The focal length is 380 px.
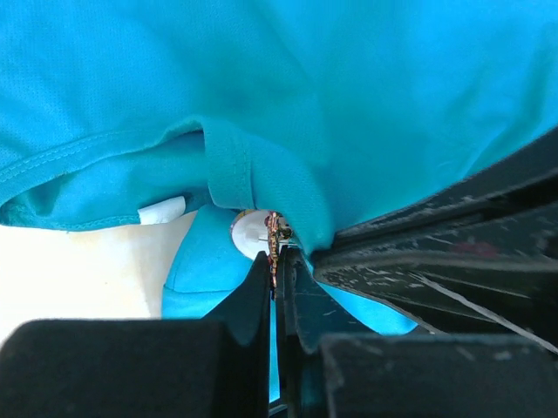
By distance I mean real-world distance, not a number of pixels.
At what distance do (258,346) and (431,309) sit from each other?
0.359 feet

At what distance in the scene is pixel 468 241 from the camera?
103mm

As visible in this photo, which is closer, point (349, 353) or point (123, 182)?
point (349, 353)

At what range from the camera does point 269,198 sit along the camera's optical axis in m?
0.141

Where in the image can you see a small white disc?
(248,233)

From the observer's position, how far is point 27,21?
179 mm

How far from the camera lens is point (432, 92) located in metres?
0.257

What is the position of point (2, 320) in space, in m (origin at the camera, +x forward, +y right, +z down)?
(0.213, -0.158, 0.063)

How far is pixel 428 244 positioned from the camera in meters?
0.111

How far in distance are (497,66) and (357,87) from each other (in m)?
0.112

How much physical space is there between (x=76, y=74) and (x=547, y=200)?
202mm

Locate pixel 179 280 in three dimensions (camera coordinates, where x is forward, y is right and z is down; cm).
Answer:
(21.3, -5.6, 4.1)

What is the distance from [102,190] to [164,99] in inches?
2.20

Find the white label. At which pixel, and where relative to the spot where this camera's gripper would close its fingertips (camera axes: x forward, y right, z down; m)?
[162,210], offset (0.053, -0.063, -0.019)

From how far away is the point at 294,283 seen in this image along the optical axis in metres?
0.109

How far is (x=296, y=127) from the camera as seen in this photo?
0.222 m

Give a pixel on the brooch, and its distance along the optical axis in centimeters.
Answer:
(275, 235), 13.7 centimeters

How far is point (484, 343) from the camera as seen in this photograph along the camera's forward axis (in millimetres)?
33

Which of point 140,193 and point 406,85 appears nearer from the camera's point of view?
point 140,193

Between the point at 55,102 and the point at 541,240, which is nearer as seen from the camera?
the point at 541,240
